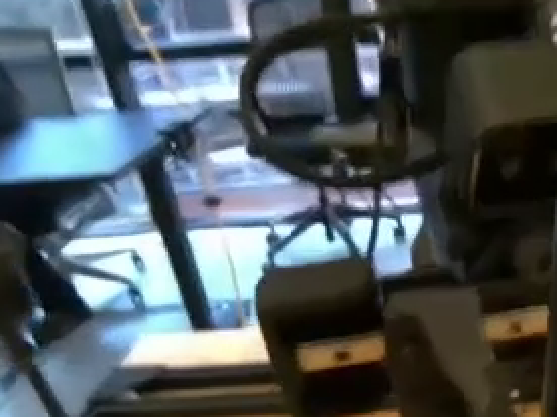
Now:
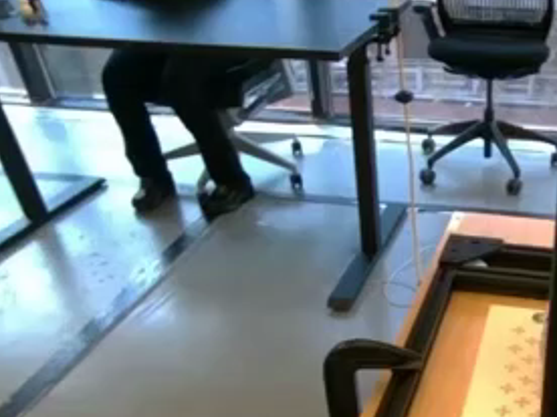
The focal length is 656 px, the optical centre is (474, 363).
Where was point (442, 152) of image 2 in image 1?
[285, 241]
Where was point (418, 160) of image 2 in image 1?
[263, 252]
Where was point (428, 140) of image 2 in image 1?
[271, 231]
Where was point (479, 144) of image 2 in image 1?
[320, 228]
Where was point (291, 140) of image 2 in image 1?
[129, 252]
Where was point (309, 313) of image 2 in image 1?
out of view
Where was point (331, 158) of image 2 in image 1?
hidden
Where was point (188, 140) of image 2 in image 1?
hidden
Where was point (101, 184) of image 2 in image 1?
out of view
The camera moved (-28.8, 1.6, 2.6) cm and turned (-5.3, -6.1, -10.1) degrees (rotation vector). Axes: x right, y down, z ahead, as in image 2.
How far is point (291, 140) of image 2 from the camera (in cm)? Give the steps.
Same point in image 1: (129, 252)
Lens distortion: small
Corrected for the turn = (129, 252) rotated by (5.3, 6.1, 10.1) degrees = (235, 143)
Shift in x = 235 - 291 = -56 px
Pixels from centre = 235 - 474 = -239 px
Depth = (focal length × move right - pixels from centre × move ahead) / shift = (656 × (-28.8) - (-239) × 2.6) / (-56) = (-18892.8 - (-621.4)) / (-56) = -18271.4 / (-56) = 326.3 cm
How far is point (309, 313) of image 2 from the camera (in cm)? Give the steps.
Same point in image 1: out of view, so can't triangulate
Depth ≈ 221.7 cm
